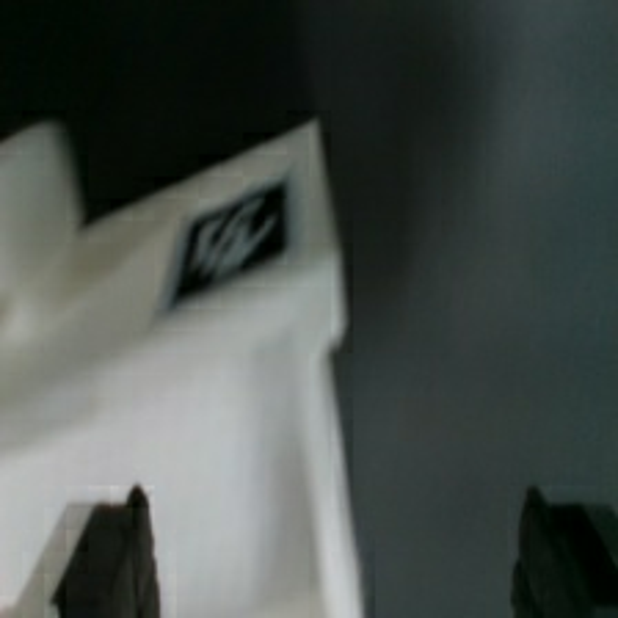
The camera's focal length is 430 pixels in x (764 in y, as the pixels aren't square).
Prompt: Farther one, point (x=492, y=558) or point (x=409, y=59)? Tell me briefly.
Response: Probably point (x=492, y=558).

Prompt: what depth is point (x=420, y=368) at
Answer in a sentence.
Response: I'd say 13.1 cm.

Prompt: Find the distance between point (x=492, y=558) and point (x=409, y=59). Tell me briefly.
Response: Around 10.5 cm, point to point.

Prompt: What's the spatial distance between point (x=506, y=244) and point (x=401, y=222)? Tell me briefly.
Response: About 3.1 cm, straight-line.

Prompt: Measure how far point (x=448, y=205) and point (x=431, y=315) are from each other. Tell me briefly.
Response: Straight line: 1.9 cm.

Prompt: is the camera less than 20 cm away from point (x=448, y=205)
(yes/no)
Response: yes

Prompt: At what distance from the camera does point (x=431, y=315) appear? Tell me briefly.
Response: About 12.7 cm from the camera.

